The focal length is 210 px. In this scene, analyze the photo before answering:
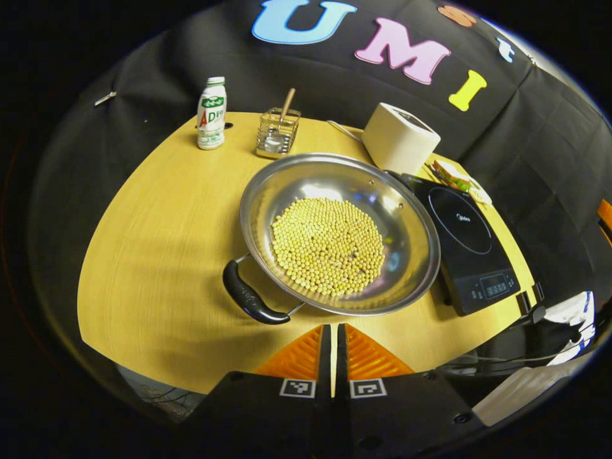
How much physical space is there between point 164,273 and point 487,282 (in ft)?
1.646

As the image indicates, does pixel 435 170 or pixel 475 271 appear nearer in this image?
pixel 475 271

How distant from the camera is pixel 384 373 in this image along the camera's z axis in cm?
6.9

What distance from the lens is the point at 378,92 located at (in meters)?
0.595

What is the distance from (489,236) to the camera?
1.117ft

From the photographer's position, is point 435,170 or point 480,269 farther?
point 435,170

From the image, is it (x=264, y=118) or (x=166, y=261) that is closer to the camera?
(x=166, y=261)

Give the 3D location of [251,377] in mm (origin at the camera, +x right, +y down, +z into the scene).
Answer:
(-28, 73, 66)

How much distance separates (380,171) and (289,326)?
0.294m

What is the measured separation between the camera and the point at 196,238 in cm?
25.6

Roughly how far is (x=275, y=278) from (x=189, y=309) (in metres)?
0.126

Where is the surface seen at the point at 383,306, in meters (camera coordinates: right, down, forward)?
(0.078, 0.091, 0.189)

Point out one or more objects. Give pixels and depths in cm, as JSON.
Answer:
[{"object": "black curved handle", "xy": [251, 297], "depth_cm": 16.0}, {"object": "shallow steel pot", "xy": [401, 210], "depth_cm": 30.8}]

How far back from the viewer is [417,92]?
569 mm

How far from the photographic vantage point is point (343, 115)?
27.45 inches

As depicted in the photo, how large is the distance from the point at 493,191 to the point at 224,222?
1.176m

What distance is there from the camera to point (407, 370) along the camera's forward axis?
0.222ft

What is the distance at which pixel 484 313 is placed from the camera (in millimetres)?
254
